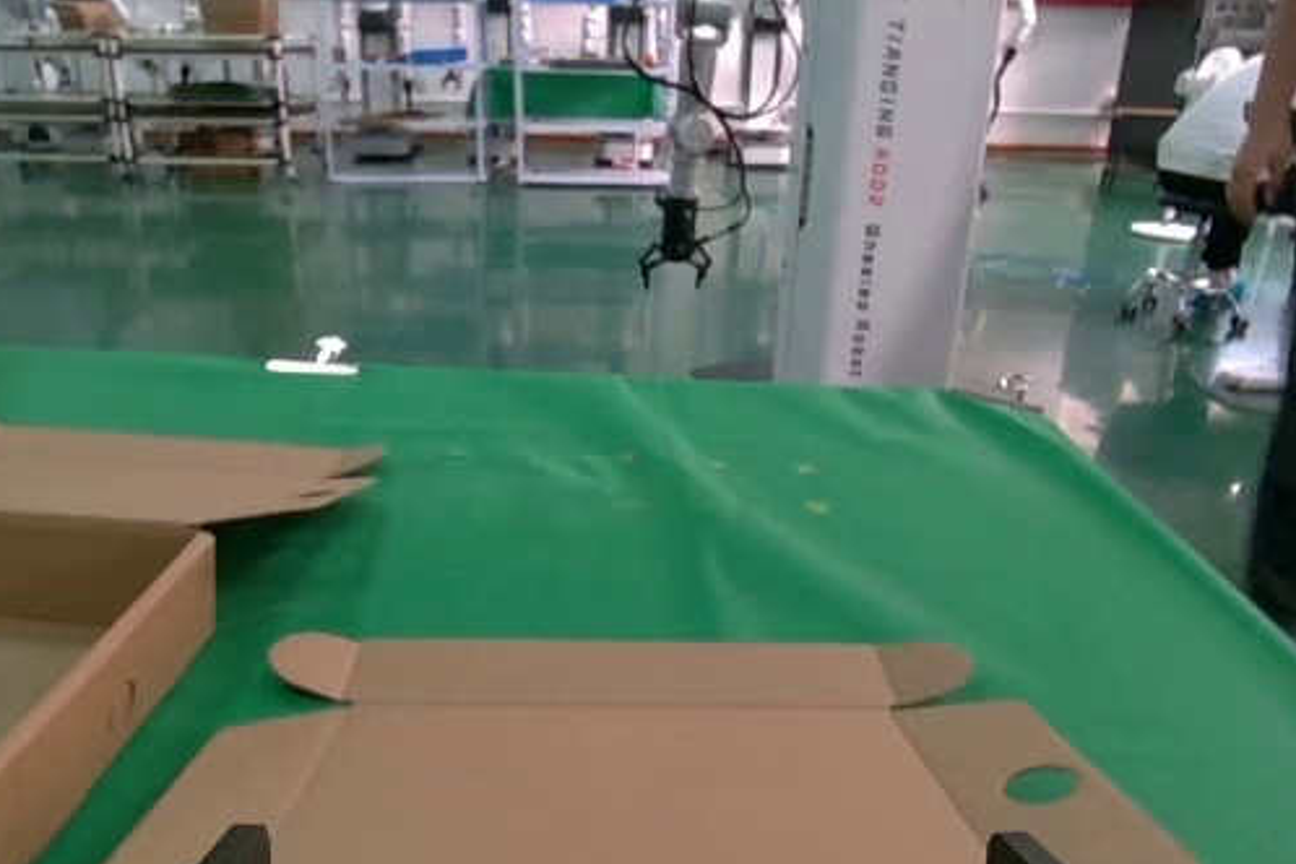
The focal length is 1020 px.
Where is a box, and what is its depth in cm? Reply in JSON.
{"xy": [610, 839], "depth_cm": 33.3}
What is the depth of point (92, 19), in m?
5.845
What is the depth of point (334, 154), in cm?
611.8
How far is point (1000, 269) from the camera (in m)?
4.237
